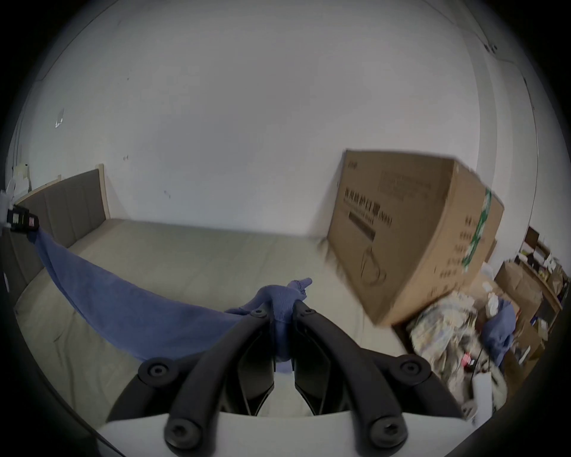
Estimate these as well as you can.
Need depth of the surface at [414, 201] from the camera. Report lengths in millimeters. 327 mm
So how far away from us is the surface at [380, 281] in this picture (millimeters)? 429 mm
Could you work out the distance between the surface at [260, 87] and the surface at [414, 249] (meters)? 0.877 m
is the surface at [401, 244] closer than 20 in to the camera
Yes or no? Yes
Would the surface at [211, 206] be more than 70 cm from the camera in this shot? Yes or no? Yes
